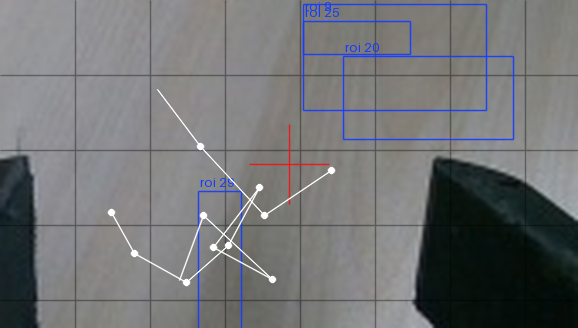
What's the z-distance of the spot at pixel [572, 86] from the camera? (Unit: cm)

22.0

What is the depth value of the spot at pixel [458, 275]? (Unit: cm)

9.9

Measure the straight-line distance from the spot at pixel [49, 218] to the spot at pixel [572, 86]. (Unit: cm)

14.8

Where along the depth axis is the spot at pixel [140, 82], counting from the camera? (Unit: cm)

19.9

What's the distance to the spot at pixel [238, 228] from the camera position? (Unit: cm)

18.4

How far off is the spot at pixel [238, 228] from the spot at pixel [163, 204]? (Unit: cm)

2.0

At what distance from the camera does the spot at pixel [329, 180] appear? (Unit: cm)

19.4

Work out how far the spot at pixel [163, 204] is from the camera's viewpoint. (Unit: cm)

18.4

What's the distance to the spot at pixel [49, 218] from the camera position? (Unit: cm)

17.7

